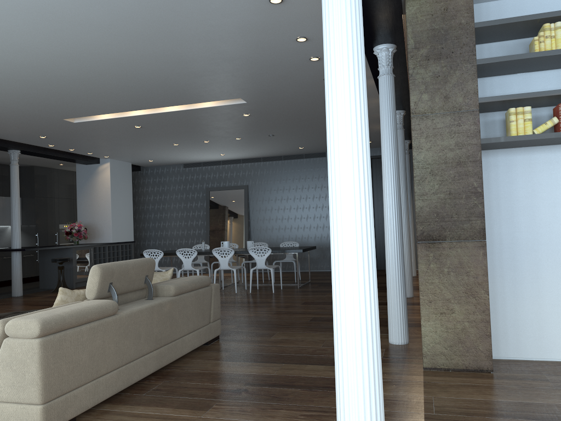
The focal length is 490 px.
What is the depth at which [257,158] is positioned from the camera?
12789 mm

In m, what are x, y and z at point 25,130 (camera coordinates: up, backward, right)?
(1.38, -8.39, -4.41)

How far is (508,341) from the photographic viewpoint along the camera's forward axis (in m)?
4.01

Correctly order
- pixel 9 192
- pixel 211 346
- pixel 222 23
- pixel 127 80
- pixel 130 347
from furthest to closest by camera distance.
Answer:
1. pixel 9 192
2. pixel 127 80
3. pixel 211 346
4. pixel 222 23
5. pixel 130 347

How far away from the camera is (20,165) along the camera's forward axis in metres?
12.4

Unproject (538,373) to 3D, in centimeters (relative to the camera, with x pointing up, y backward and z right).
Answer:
(-121, -363, 193)

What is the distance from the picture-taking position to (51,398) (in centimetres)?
281

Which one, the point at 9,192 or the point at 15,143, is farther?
the point at 9,192

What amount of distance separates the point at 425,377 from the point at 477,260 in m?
0.96

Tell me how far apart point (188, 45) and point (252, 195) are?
810 centimetres

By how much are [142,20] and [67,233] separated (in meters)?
8.00

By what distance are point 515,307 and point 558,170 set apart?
3.82 ft

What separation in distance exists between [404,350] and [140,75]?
417 cm

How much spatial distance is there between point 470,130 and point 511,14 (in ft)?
3.81

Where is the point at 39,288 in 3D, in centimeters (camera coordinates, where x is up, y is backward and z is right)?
(-174, -1085, -539)

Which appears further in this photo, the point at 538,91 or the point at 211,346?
the point at 211,346

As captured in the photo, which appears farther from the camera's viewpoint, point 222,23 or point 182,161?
point 182,161

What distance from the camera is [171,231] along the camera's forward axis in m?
13.4

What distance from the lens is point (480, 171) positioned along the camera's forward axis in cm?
372

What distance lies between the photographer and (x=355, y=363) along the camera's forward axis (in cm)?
182

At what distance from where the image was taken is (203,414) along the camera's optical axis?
3087mm

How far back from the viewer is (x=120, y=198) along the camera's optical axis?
40.3 feet

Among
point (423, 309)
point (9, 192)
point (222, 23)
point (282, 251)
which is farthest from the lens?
point (9, 192)
